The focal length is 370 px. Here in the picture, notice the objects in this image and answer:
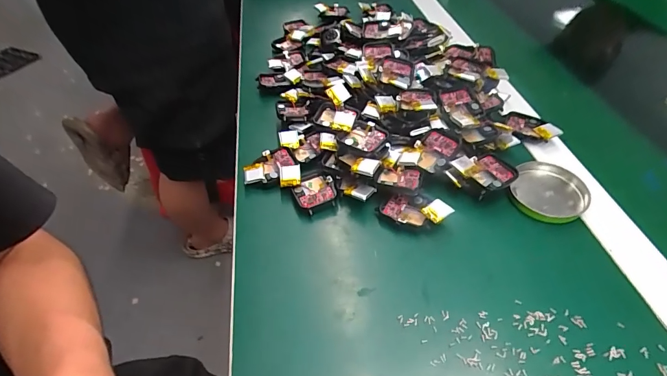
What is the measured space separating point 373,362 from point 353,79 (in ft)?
0.880

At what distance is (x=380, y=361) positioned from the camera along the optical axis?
247 mm

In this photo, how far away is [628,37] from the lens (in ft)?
3.692

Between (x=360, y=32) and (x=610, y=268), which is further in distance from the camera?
(x=360, y=32)

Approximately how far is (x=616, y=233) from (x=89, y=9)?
0.719m

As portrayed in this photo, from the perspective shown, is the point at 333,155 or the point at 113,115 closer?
the point at 333,155

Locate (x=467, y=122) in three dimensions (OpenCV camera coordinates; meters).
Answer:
(0.124, -0.061, 0.346)

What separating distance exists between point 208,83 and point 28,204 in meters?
0.398

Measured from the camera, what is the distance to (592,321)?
0.850ft

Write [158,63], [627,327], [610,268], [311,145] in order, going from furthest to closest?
[158,63] > [311,145] > [610,268] > [627,327]

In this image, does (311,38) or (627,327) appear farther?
(311,38)

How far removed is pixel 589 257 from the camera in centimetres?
29.4

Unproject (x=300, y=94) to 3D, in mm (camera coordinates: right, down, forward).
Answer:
(-37, -103, 410)

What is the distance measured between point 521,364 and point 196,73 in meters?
0.591

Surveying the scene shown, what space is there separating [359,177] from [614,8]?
3.860ft

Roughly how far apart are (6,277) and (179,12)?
0.431m

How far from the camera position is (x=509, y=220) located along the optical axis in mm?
318

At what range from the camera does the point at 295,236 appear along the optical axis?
318mm

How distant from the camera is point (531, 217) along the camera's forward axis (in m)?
0.319

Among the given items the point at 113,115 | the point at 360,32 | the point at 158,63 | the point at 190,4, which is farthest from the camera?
the point at 113,115

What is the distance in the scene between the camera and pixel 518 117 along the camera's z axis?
1.316 ft

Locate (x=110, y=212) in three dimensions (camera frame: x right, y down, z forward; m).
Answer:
(-0.758, 0.082, 1.271)

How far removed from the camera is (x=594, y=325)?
0.258 metres
